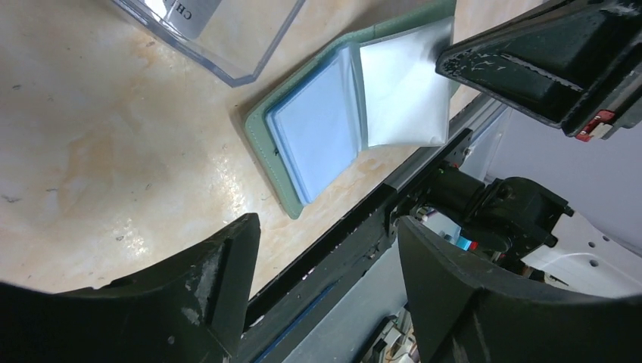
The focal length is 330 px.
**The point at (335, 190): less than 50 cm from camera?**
yes

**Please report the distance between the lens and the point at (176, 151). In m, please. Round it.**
approximately 0.15 m

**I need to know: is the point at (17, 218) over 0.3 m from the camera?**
no

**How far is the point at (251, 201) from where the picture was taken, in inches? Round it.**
approximately 8 in

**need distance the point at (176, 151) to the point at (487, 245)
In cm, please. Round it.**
approximately 35 cm

